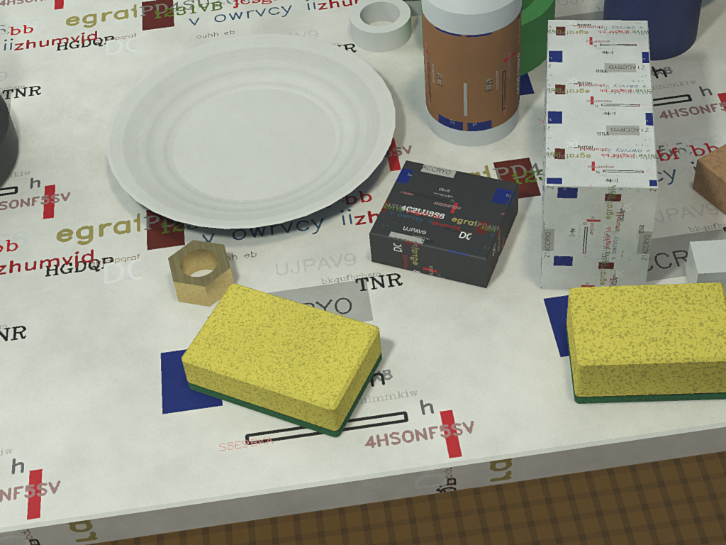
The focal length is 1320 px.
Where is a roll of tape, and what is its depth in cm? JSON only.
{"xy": [380, 34], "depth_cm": 103.1}
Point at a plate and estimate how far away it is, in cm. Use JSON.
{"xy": [250, 130], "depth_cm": 98.6}
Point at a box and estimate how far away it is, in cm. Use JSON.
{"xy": [598, 155], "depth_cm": 81.0}
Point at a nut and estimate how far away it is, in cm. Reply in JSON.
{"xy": [195, 262], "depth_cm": 89.2}
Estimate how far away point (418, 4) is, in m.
1.064
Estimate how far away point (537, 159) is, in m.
0.950
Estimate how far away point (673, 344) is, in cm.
77.7
